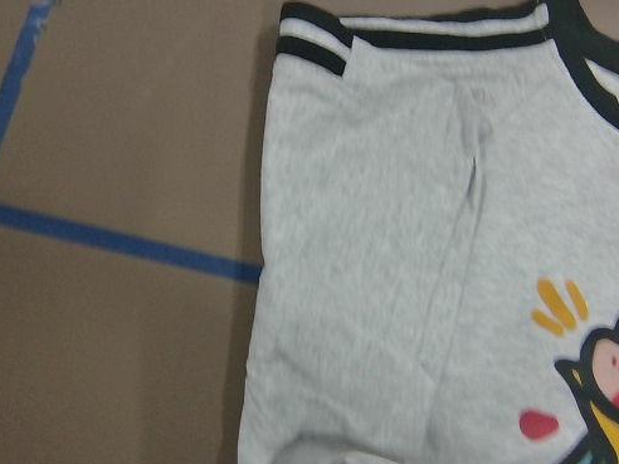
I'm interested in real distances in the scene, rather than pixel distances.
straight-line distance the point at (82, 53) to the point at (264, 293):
16.3 cm.
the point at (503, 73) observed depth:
37.3 cm.
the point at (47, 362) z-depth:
27.1 cm.
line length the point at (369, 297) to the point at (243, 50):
15.8 cm.
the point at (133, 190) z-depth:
30.1 cm.
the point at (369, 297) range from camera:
30.5 cm.
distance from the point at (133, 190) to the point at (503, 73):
24.0 cm.
